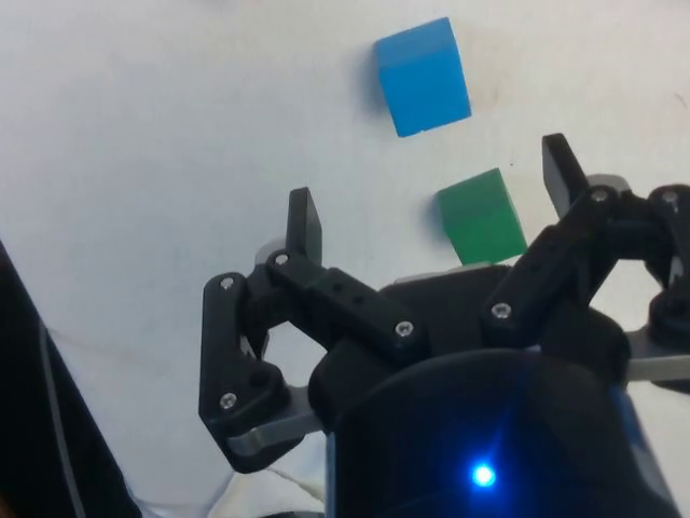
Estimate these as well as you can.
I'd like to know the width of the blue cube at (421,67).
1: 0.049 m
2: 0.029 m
1: 0.049 m
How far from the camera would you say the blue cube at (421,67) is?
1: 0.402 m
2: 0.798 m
1: 0.402 m
